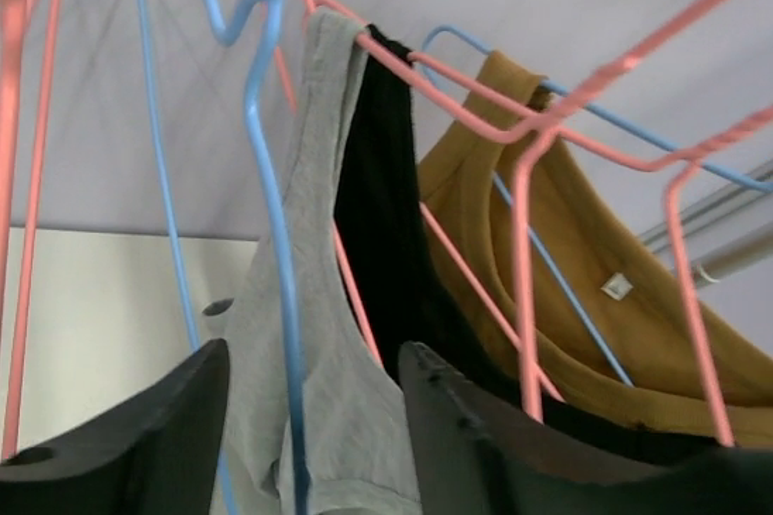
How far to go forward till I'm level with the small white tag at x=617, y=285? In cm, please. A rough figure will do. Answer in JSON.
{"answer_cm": 13}

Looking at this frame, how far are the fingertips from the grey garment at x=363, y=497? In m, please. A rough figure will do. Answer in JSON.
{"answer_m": 0.14}

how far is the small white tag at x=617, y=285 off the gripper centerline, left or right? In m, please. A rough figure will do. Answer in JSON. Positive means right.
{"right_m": 0.18}

